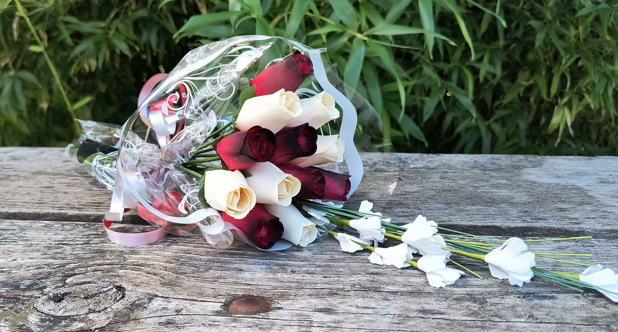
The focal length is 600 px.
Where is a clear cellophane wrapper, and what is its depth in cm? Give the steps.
Pixel: (203, 115)
Edges: (94, 169), (354, 90)
Apparent span = √((354 - 94)² + (169 - 90)²) = 272 px
Actual span ≈ 23.7 cm
Depth = focal length × actual span / apparent span = 600 × 23.7 / 272 = 52.3 cm
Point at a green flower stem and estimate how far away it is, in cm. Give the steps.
Pixel: (557, 239)
Edges: (502, 241), (591, 237)
Apparent span = √((591 - 502)² + (241 - 237)²) = 89 px
Actual span ≈ 6.7 cm
Depth = focal length × actual span / apparent span = 600 × 6.7 / 89 = 45.2 cm
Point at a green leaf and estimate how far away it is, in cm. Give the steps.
Pixel: (403, 31)
Edges: (366, 31), (454, 42)
Apparent span = √((454 - 366)² + (42 - 31)²) = 89 px
Actual span ≈ 9.9 cm
Depth = focal length × actual span / apparent span = 600 × 9.9 / 89 = 66.7 cm
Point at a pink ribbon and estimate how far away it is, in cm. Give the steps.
Pixel: (133, 236)
Edges: (105, 231), (162, 238)
Apparent span = √((162 - 105)² + (238 - 231)²) = 57 px
Actual span ≈ 4.9 cm
Depth = focal length × actual span / apparent span = 600 × 4.9 / 57 = 51.6 cm
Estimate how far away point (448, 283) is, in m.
0.445
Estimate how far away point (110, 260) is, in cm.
48.9
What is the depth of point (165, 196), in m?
0.533
